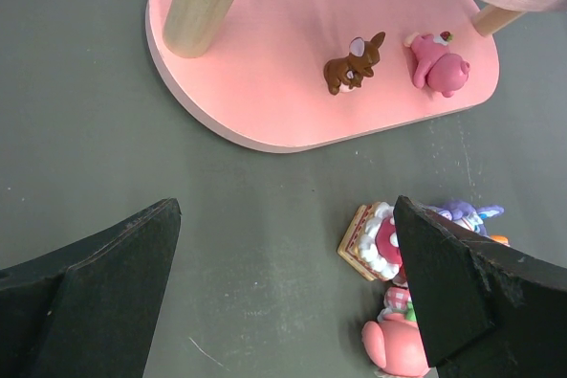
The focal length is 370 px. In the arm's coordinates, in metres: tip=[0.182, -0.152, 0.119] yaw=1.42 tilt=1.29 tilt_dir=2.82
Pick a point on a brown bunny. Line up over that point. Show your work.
Brown bunny: pixel (347, 72)
Spot straight below the gripper: (205, 244)
Offset right in the picture ≈ 0.081 m
Offset up in the picture ≈ 0.122 m
Picture right, in the arm's axes = (cos(yaw), sin(yaw)) = (cos(1.42), sin(1.42)) = (0.150, 0.989)
Picture up, in the arm's axes = (-sin(yaw), cos(yaw)) = (-0.989, 0.150)
Move = offset right × picture right + offset up × picture up = 0.081 × (0.150, 0.989) + 0.122 × (-0.989, 0.150) = (-0.109, 0.098) m
New position = tip + move = (0.182, -0.152) + (-0.109, 0.098) = (0.073, -0.054) m
Distance to move = √((-0.109)² + 0.098²) = 0.147 m
Lined up before moving (within 0.02 m)? 0.147 ≥ 0.02, so no
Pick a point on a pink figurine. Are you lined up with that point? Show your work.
Pink figurine: pixel (441, 68)
Spot straight below the gripper: (205, 244)
Offset right in the picture ≈ 0.183 m
Offset up in the picture ≈ 0.157 m
Picture right, in the arm's axes = (cos(yaw), sin(yaw)) = (cos(1.42), sin(1.42)) = (0.150, 0.989)
Picture up, in the arm's axes = (-sin(yaw), cos(yaw)) = (-0.989, 0.150)
Move = offset right × picture right + offset up × picture up = 0.183 × (0.150, 0.989) + 0.157 × (-0.989, 0.150) = (-0.128, 0.205) m
New position = tip + move = (0.182, -0.152) + (-0.128, 0.205) = (0.054, 0.053) m
Distance to move = √((-0.128)² + 0.205²) = 0.242 m
Lined up (within 0.02 m)? 0.242 ≥ 0.02, so no
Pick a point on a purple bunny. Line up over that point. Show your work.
Purple bunny: pixel (470, 216)
Spot straight below the gripper: (205, 244)
Offset right in the picture ≈ 0.208 m
Offset up in the picture ≈ 0.031 m
Picture right, in the arm's axes = (cos(yaw), sin(yaw)) = (cos(1.42), sin(1.42)) = (0.150, 0.989)
Picture up, in the arm's axes = (-sin(yaw), cos(yaw)) = (-0.989, 0.150)
Move = offset right × picture right + offset up × picture up = 0.208 × (0.150, 0.989) + 0.031 × (-0.989, 0.150) = (0.001, 0.210) m
New position = tip + move = (0.182, -0.152) + (0.001, 0.210) = (0.183, 0.058) m
Distance to move = √(0.001² + 0.210²) = 0.210 m
Lined up before moving (within 0.02 m)? 0.210 ≥ 0.02, so no
